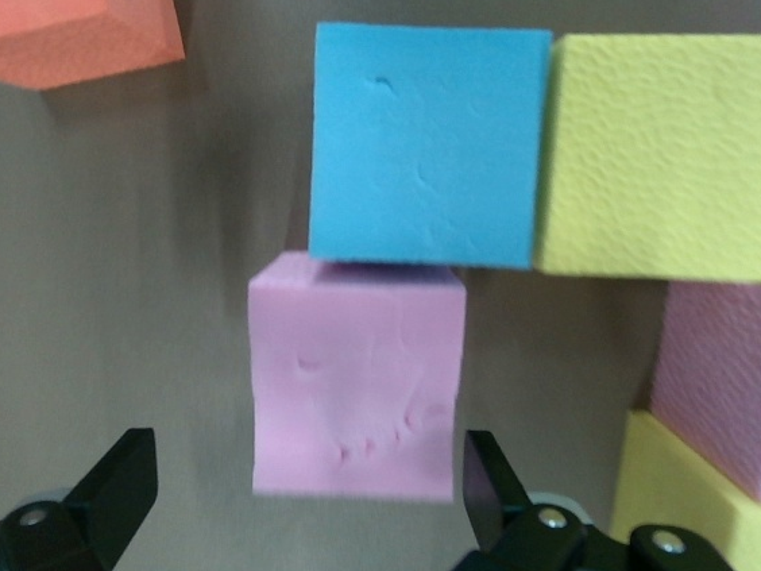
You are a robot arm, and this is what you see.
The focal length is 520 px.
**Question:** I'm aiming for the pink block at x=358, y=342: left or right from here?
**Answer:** Right.

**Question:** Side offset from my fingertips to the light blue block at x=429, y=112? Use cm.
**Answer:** 3.2 centimeters right.

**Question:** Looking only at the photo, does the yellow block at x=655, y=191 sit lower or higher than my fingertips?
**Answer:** Higher.

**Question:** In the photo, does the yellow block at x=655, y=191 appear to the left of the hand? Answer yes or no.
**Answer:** No.

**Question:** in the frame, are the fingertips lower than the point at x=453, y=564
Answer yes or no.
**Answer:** No.

